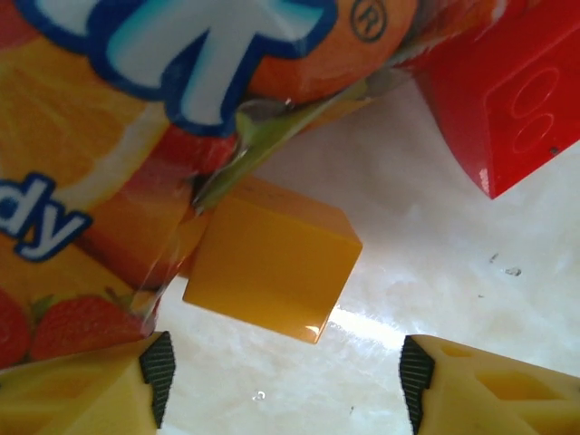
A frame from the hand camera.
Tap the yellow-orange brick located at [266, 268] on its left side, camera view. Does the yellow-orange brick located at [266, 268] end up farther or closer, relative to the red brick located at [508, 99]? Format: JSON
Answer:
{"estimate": "closer"}
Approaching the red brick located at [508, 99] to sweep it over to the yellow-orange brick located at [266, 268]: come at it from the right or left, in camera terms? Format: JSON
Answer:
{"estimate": "right"}
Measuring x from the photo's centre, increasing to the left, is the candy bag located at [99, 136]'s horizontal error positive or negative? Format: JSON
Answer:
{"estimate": "positive"}
